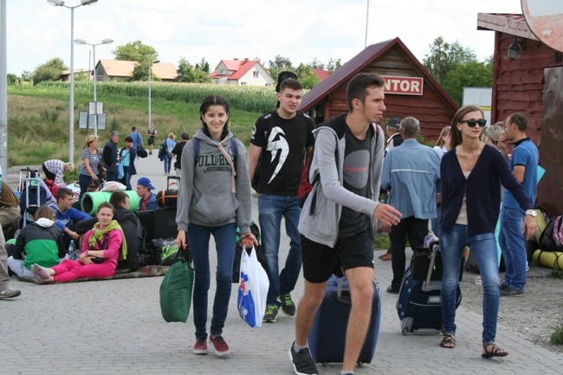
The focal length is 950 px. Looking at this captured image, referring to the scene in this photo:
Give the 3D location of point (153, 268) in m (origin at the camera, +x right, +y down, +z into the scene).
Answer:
(-1.51, 0.97, 11.21)

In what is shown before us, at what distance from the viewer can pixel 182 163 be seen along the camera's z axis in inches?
261

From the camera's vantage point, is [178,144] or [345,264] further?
[178,144]

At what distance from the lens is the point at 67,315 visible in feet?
28.0

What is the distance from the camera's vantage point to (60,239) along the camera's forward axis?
36.7 ft

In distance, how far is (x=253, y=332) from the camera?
762 centimetres

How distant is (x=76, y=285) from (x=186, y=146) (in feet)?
14.3

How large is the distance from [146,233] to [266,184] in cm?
431

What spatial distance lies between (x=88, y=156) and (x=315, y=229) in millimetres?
13499

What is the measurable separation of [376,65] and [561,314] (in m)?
18.1

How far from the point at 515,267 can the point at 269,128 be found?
10.7 ft

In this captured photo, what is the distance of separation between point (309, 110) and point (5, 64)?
329 inches

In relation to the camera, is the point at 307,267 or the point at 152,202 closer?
the point at 307,267

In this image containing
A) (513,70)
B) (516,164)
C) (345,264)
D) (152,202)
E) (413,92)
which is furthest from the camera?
(413,92)

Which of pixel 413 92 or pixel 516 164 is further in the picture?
pixel 413 92

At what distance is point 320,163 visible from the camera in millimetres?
5750

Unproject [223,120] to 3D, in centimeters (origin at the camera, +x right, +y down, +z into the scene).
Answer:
(-41, -48, 675)

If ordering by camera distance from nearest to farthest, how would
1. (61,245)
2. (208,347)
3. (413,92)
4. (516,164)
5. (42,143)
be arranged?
(208,347), (516,164), (61,245), (413,92), (42,143)

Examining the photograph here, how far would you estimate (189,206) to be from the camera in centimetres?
665

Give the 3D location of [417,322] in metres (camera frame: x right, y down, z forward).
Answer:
(1.08, 1.08, 7.54)

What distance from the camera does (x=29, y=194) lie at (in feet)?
41.7

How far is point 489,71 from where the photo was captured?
60.8 m

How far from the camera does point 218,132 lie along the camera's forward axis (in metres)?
6.77
